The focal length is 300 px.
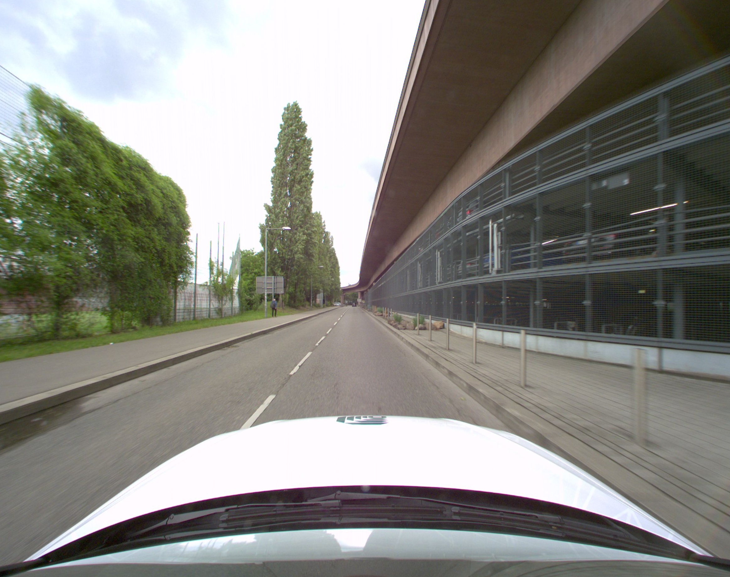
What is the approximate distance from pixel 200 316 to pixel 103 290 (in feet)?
31.6

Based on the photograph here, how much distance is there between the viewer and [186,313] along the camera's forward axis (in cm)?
1924

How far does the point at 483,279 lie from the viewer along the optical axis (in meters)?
11.9

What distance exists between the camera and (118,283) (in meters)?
12.8

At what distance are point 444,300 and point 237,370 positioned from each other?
1178 cm

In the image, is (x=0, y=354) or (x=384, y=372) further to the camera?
(x=0, y=354)

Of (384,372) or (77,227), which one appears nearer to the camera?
(384,372)

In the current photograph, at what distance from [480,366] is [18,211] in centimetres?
1321

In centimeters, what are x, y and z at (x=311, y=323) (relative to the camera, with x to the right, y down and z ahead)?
(-417, 270, 2334)

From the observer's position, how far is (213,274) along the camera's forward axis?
2322cm

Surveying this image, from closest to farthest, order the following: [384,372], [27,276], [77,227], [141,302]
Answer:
[384,372], [27,276], [77,227], [141,302]

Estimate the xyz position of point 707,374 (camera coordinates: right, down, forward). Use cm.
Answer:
(703, 174, 639)

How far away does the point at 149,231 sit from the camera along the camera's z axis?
14075mm

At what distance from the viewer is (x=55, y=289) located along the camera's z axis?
29.3 ft

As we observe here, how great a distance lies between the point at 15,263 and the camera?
855cm

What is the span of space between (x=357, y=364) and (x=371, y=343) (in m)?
3.82

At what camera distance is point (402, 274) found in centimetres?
3099

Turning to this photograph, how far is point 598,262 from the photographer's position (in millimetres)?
8319

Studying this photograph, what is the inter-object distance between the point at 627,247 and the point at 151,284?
60.7ft

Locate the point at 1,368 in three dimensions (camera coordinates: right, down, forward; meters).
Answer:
(-7.53, 1.64, 6.05)

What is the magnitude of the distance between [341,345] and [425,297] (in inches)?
426

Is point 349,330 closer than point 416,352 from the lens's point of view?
No

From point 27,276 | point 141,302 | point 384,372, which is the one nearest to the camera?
point 384,372
